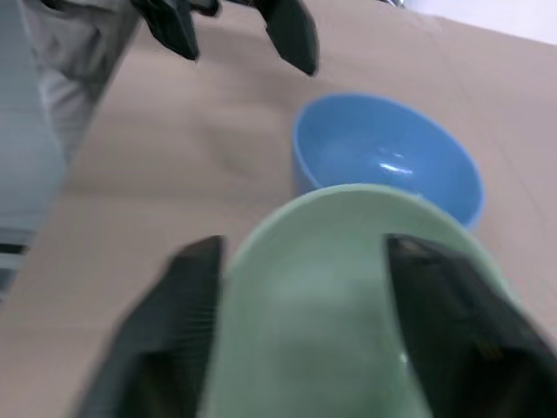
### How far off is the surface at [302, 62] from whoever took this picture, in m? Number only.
0.203

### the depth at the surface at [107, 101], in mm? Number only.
273

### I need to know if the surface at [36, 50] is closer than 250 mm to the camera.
no

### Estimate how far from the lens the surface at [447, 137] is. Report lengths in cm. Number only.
24.8

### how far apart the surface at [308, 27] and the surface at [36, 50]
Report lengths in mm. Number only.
632

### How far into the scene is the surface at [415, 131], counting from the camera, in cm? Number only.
26.0

